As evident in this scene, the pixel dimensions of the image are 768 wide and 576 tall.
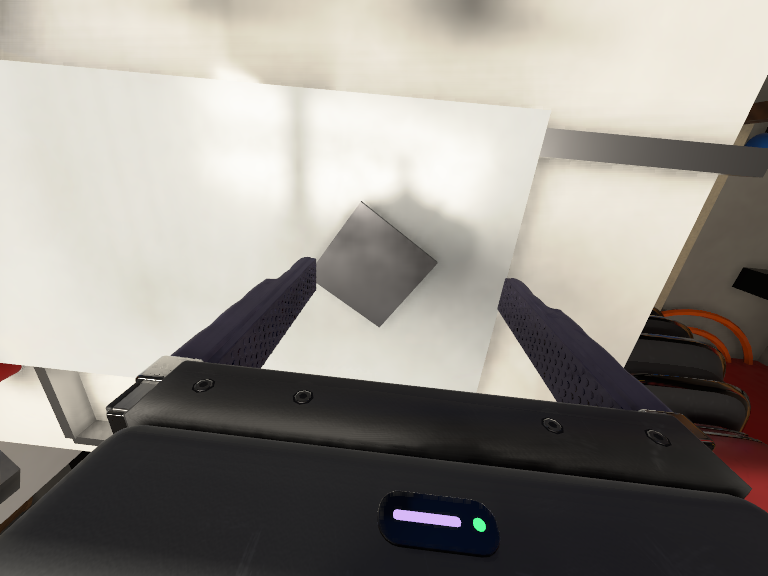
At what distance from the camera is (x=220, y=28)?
9.97 inches

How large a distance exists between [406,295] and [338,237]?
0.08m

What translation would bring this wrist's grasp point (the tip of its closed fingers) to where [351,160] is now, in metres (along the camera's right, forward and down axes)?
(-0.044, 0.042, -0.104)

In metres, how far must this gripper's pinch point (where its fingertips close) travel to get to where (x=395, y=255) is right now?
0.07

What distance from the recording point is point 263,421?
6.3 centimetres

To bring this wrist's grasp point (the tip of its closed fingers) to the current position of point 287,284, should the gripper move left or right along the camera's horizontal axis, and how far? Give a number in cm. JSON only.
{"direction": "left", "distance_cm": 6.8}

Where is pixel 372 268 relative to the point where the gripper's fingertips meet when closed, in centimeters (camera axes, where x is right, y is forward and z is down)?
(-2.7, 7.2, -1.5)

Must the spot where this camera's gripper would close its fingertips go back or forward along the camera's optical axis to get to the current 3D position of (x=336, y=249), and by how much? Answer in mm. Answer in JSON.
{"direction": "forward", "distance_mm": 67}

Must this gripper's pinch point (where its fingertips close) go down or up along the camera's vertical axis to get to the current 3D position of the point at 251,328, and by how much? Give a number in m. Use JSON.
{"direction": "down", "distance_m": 0.019}

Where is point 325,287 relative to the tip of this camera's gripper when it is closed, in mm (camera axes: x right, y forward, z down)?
(-73, 82, 2)

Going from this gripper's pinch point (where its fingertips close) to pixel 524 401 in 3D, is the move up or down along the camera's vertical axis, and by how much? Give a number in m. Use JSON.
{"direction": "down", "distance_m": 0.032}

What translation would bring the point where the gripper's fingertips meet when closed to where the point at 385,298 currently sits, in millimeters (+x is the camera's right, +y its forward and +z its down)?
(-15, 83, 13)

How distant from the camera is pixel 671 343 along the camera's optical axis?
23.92 inches

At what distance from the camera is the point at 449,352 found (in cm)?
31.7

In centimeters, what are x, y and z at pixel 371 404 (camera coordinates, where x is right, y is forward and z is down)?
(-0.3, 7.0, 2.7)

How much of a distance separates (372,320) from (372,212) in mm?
107

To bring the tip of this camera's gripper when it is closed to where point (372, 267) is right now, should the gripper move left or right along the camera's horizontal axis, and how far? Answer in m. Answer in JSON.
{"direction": "left", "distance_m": 0.027}

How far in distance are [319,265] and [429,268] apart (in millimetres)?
103

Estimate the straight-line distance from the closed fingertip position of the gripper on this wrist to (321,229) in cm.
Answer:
11.2

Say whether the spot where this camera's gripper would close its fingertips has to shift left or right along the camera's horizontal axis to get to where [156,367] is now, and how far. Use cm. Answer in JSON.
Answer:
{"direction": "left", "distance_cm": 8.4}
